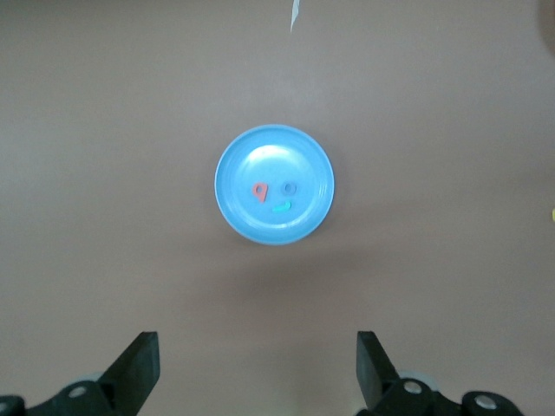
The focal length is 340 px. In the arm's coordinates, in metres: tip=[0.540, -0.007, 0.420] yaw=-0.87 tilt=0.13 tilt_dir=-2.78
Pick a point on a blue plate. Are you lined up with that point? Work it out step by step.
Blue plate: pixel (274, 173)
Going straight down, the gripper lands at: (284, 197)
Error right in the image ≈ -0.017 m
Error up in the image ≈ 0.040 m
Image right, in the arm's axes = (cos(yaw), sin(yaw)) = (cos(-0.87), sin(-0.87)) = (0.645, -0.764)
Image up, in the arm's axes = (-sin(yaw), cos(yaw)) = (0.764, 0.645)
Move = error right × image right + error up × image up = -0.017 × (0.645, -0.764) + 0.040 × (0.764, 0.645) = (0.020, 0.039) m
Target = tip + move = (0.540, -0.007) + (0.020, 0.039) = (0.560, 0.032) m
Distance to move = √(0.020² + 0.039²) = 0.044 m
Lined up (within 0.02 m)? 0.044 ≥ 0.02, so no
